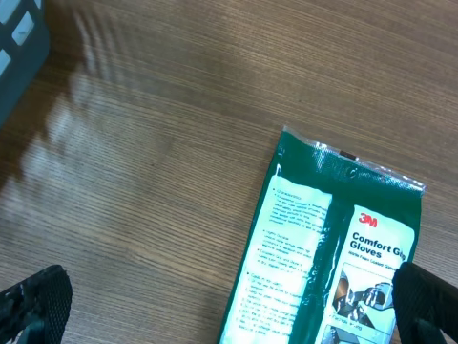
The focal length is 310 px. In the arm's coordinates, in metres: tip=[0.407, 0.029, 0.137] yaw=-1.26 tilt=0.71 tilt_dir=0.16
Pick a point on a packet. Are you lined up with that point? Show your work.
Packet: at (332, 240)
Going straight down, the gripper lands at: (207, 262)
Offset right in the image ≈ 0.096 m
Offset up in the image ≈ 0.017 m
Image right, in the arm's axes = (cos(yaw), sin(yaw)) = (cos(-1.26), sin(-1.26)) = (0.306, -0.952)
Image up, in the arm's axes = (-sin(yaw), cos(yaw)) = (0.952, 0.306)
Move = offset right * image right + offset up * image up = 0.096 * (0.306, -0.952) + 0.017 * (0.952, 0.306) = (0.046, -0.086) m
Goal = tip + move = (0.407, 0.029) + (0.046, -0.086) = (0.453, -0.057) m
Distance to move = sqrt(0.046^2 + (-0.086)^2) = 0.098 m
Lined up (within 0.02 m)? 0.098 >= 0.02, so no
